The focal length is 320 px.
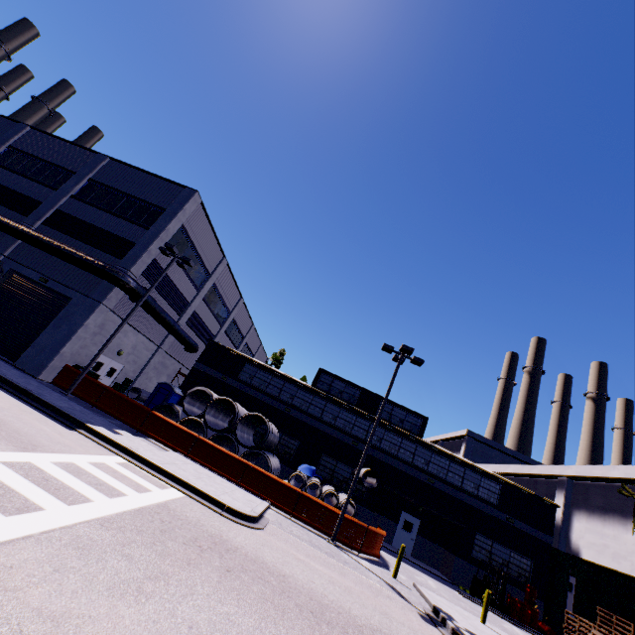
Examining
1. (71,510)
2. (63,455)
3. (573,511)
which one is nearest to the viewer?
(71,510)

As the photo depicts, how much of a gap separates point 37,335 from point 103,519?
1744cm

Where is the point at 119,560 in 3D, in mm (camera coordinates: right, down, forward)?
(-3331, 4083, 5344)

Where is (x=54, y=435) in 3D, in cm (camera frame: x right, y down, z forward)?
(-825, 368, 994)

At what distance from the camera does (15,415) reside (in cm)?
991

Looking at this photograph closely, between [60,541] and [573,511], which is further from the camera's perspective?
[573,511]

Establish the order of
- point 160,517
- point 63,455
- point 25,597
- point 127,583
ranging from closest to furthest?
point 25,597, point 127,583, point 160,517, point 63,455

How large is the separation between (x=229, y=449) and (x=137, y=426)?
941 cm

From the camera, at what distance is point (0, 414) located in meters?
9.32

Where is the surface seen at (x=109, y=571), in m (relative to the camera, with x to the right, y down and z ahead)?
(-3.22, 3.94, 4.92)

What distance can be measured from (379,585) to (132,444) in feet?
36.4

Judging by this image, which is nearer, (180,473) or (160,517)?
(160,517)

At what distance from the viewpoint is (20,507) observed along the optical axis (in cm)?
537

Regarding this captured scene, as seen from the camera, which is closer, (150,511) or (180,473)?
(150,511)

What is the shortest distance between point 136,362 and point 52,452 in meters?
17.5

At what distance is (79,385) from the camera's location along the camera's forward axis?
17688 millimetres

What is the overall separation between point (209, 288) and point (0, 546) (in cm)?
2741

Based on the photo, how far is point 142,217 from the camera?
22.1 metres

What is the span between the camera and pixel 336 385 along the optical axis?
29938 millimetres

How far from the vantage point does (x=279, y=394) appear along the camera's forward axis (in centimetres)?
2653

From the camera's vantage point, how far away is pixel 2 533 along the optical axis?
4.55m

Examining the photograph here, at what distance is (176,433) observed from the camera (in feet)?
54.7

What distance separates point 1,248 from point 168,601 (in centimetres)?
2539
